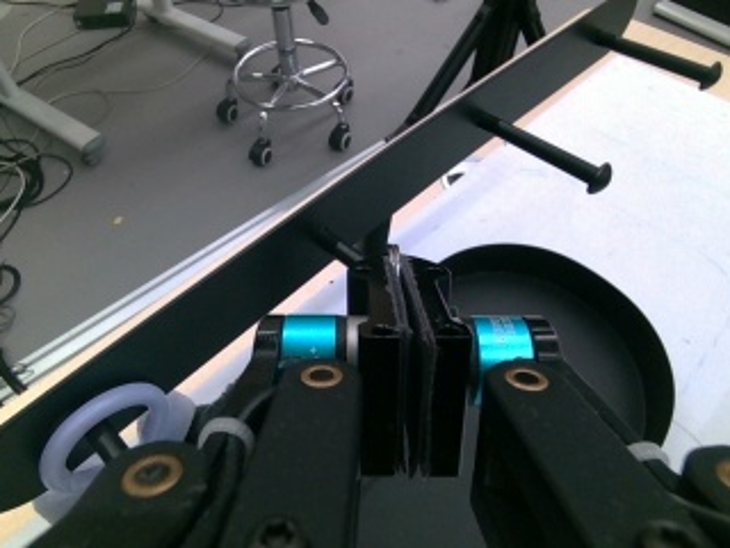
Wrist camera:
Operator: How far into the scene is the crossbar at 272,266, counting from the camera? A rough figure will do.
Robot: roughly 116 millimeters
